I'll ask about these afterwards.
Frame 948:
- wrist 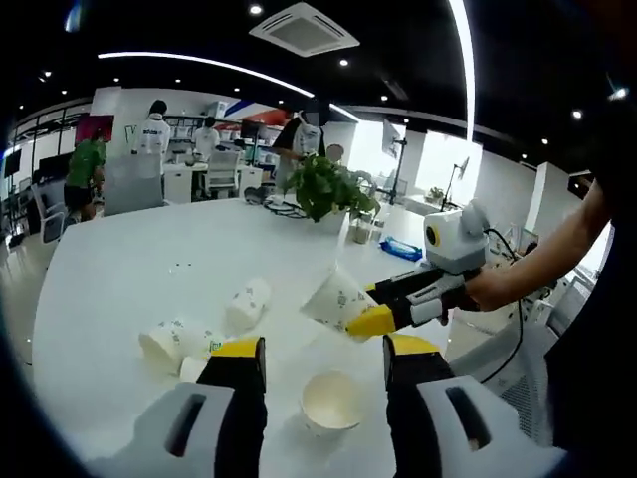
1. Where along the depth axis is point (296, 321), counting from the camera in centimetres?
~38.5 centimeters
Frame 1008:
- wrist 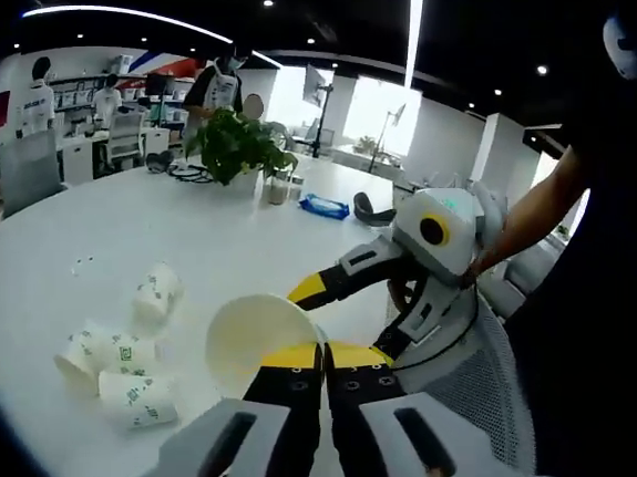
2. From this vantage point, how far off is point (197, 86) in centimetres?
~116.1 centimeters
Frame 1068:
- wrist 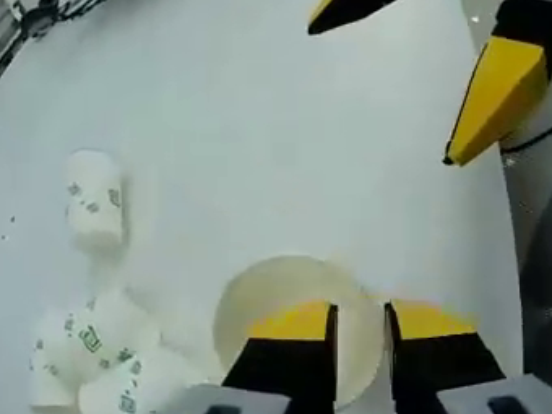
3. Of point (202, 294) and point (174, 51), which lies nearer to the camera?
point (202, 294)
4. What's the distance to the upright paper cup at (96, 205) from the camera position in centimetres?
~27.8 centimeters
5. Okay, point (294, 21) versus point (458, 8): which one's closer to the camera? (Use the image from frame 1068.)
point (458, 8)
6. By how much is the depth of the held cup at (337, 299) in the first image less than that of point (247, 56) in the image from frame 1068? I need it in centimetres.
16.5 centimeters
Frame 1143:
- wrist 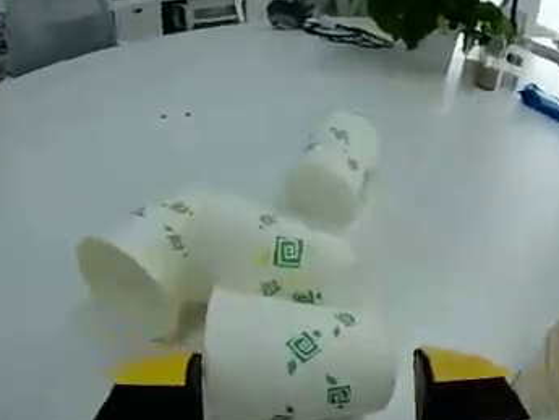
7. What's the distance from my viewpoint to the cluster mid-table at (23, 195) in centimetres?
~29.6 centimeters
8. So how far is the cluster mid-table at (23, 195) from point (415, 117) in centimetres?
~52.0 centimeters
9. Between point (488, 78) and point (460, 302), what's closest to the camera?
point (460, 302)
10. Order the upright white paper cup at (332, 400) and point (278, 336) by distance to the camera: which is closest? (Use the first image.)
the upright white paper cup at (332, 400)
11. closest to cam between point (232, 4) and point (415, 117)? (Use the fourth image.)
point (415, 117)
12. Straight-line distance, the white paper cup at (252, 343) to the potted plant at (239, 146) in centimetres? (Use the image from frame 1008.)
~65.4 centimeters
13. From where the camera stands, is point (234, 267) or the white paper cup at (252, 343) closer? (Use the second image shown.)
the white paper cup at (252, 343)
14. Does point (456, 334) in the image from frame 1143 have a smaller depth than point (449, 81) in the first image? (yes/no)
yes
